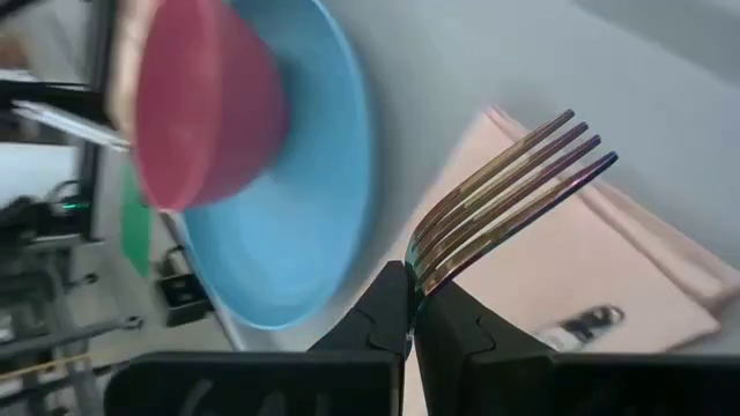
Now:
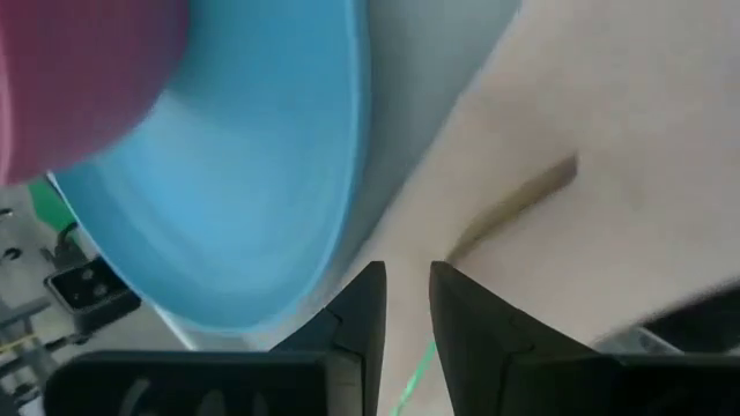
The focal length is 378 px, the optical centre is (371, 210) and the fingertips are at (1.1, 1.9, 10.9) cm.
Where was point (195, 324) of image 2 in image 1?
[251, 323]
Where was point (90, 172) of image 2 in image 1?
[205, 216]
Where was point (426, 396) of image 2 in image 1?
[409, 404]
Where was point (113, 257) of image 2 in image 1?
[207, 270]
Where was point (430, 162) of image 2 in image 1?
[416, 216]
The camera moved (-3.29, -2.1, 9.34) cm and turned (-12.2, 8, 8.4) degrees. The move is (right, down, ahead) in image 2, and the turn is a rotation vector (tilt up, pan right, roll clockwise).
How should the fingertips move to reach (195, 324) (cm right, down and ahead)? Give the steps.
Same point in image 1: (251, 323)
Lens distortion: small
Corrected for the turn = (251, 323) rotated by (12.2, -8, -8.4) degrees = (209, 263)
Parallax in y = 263 - 324 = -61 px
Pixels from centre = 263 - 210 = 53 px
Depth = (focal length * move down - pixels from centre * move ahead) / parallax = (378 * (-2.1) - 53 * 9.34) / (-61) = (-793.8 - 495.02) / (-61) = -1288.82 / (-61) = 21.1 cm
Right of the camera = (x - centre x) * depth / focal length = (195 - 371) * 21.1 / 378 = -9.8 cm
Down from the camera = (y - centre y) * depth / focal length = (324 - 210) * 21.1 / 378 = 6.4 cm
From the fingertips = (right, down, depth) - fingertips = (-9.8, 6.4, 21.1) - (1.1, 1.9, 10.9) = (-10.9, 4.5, 10.2) cm
Between the fingers? no
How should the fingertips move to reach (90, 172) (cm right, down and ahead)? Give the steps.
Same point in image 1: (205, 216)
Lens distortion: small
Corrected for the turn = (205, 216) rotated by (12.2, -8, -8.4) degrees = (132, 163)
Parallax in x = 132 - 90 = 42 px
Pixels from centre = 132 - 371 = -239 px
Depth = (focal length * move right - pixels from centre * move ahead) / parallax = (378 * (-3.29) - (-239) * 9.34) / 42 = (-1243.62 - (-2232.26)) / 42 = 988.64 / 42 = 23.5 cm
Right of the camera ~ -17.7 cm
Down from the camera ~ -2.4 cm
From the fingertips = (right, down, depth) - fingertips = (-17.7, -2.4, 23.5) - (1.1, 1.9, 10.9) = (-18.8, -4.3, 12.6) cm
Between the fingers? no
